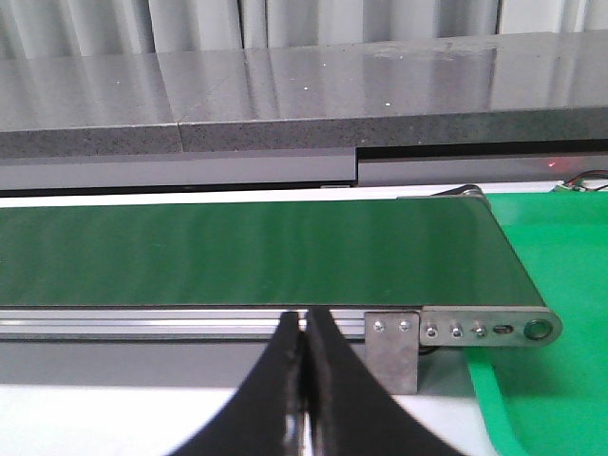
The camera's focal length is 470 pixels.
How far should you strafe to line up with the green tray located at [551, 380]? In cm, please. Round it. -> 16 cm to the right to line up with the green tray located at [551, 380].
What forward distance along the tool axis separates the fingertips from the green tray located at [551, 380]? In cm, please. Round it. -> About 16 cm, forward only.
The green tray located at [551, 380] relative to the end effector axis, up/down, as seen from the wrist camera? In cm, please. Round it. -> Should be 14 cm down.
